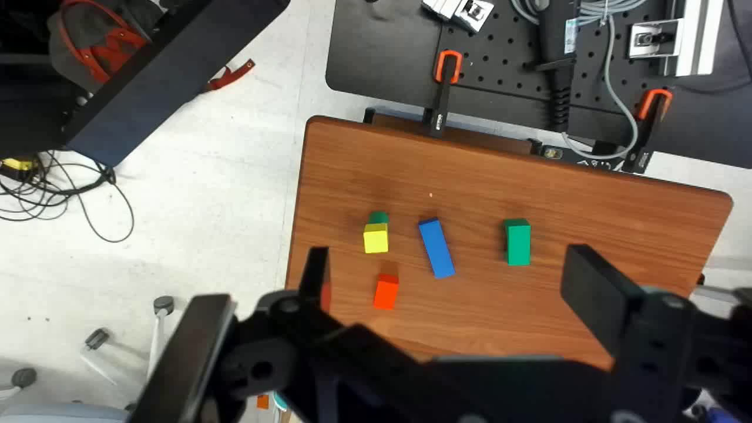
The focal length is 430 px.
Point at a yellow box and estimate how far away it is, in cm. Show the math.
Pixel: (374, 232)
Opposite edges: (375, 223), (376, 252)
Apparent span = sqrt((376 - 375)**2 + (252 - 223)**2) = 29 px
Real span ~ 3.8 cm
Distance from the camera = focal length * real span / apparent span = 430 * 3.8 / 29 = 56.3 cm
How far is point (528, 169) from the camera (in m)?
0.596
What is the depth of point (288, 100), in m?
1.341
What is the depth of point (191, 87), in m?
0.299
